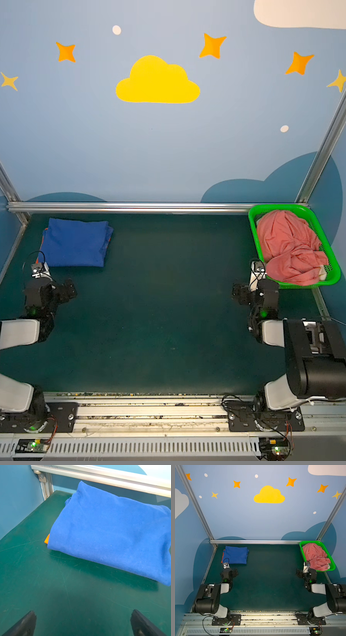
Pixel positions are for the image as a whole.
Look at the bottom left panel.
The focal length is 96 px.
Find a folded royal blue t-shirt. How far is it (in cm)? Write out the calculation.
Position in the image: (111, 531)
Endpoints: (60, 513), (170, 547)
Size in the image = √((170 - 60)² + (547 - 513)²) = 115 px
Actual size ≈ 21.9 cm
Depth = focal length × actual size / size in the image = 96 × 21.9 / 115 = 18.3 cm
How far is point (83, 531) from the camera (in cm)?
19.1
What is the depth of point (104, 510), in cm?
22.9
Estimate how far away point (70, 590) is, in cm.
16.7
